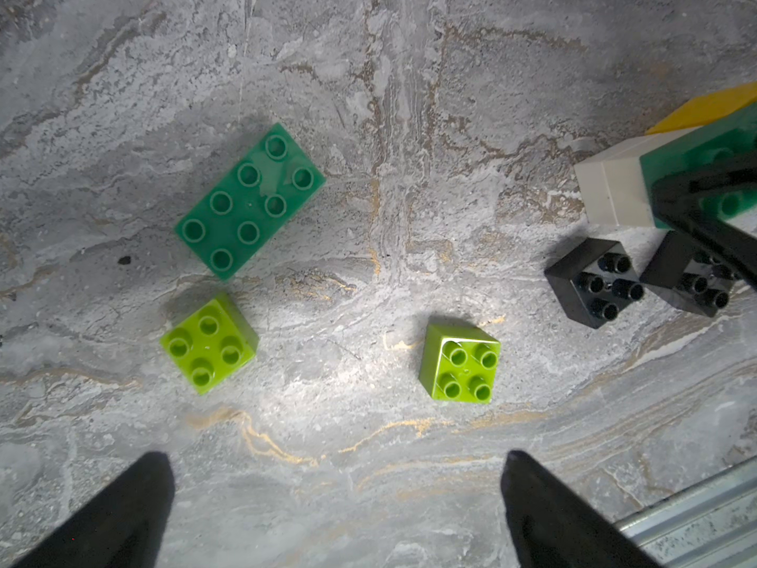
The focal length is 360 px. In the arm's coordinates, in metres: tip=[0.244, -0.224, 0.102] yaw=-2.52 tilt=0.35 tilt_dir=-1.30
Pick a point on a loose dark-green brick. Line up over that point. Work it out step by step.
Loose dark-green brick: at (249, 201)
Where the gripper would land: (316, 351)
Offset right in the image: about -0.029 m
Offset up in the image: about 0.071 m
Image right, in the arm's axes = (cos(yaw), sin(yaw)) = (cos(-2.52), sin(-2.52)) = (-0.813, -0.582)
Image up, in the arm's axes = (-sin(yaw), cos(yaw)) = (0.582, -0.813)
Move = offset right * image right + offset up * image up = -0.029 * (-0.813, -0.582) + 0.071 * (0.582, -0.813) = (0.065, -0.041) m
Goal = tip + move = (0.244, -0.224) + (0.065, -0.041) = (0.309, -0.265) m
Distance to move = sqrt(0.065^2 + (-0.041)^2) = 0.077 m
Lined up before the move (within 0.02 m)? 0.077 >= 0.02, so no
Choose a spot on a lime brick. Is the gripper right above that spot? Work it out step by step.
Lime brick: at (207, 342)
Where the gripper would land: (316, 351)
Offset right in the image: about -0.050 m
Offset up in the image: about 0.013 m
Image right, in the arm's axes = (cos(yaw), sin(yaw)) = (cos(-2.52), sin(-2.52)) = (-0.813, -0.582)
Image up, in the arm's axes = (-sin(yaw), cos(yaw)) = (0.582, -0.813)
Move = offset right * image right + offset up * image up = -0.050 * (-0.813, -0.582) + 0.013 * (0.582, -0.813) = (0.048, 0.019) m
Goal = tip + move = (0.244, -0.224) + (0.048, 0.019) = (0.292, -0.205) m
Distance to move = sqrt(0.048^2 + 0.019^2) = 0.052 m
Lined up (within 0.02 m)? 0.052 >= 0.02, so no
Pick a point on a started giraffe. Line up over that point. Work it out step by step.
Started giraffe: at (618, 191)
Where the gripper would land: (316, 351)
Offset right in the image: about 0.144 m
Offset up in the image: about 0.075 m
Image right, in the arm's axes = (cos(yaw), sin(yaw)) = (cos(-2.52), sin(-2.52)) = (-0.813, -0.582)
Image up, in the arm's axes = (-sin(yaw), cos(yaw)) = (0.582, -0.813)
Move = offset right * image right + offset up * image up = 0.144 * (-0.813, -0.582) + 0.075 * (0.582, -0.813) = (-0.073, -0.145) m
Goal = tip + move = (0.244, -0.224) + (-0.073, -0.145) = (0.171, -0.369) m
Distance to move = sqrt((-0.073)^2 + (-0.145)^2) = 0.162 m
Lined up before the move (within 0.02 m)? 0.162 >= 0.02, so no
